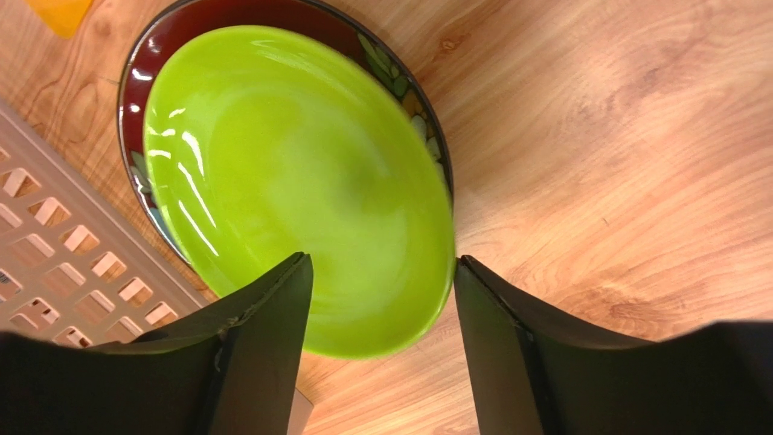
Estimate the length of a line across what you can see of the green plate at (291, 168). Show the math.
Actual size ≈ 14.0 cm
Opposite edges: (203, 34), (396, 350)
Apparent size = √((396 - 203)² + (350 - 34)²) = 370 px
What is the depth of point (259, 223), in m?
0.19
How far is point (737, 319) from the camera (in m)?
0.17
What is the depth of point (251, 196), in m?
0.18
